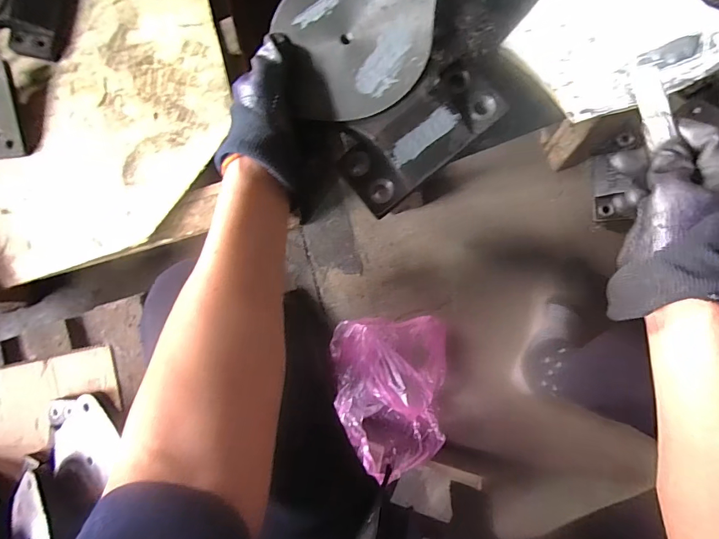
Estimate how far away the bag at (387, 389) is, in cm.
63.5
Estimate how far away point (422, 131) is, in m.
0.321
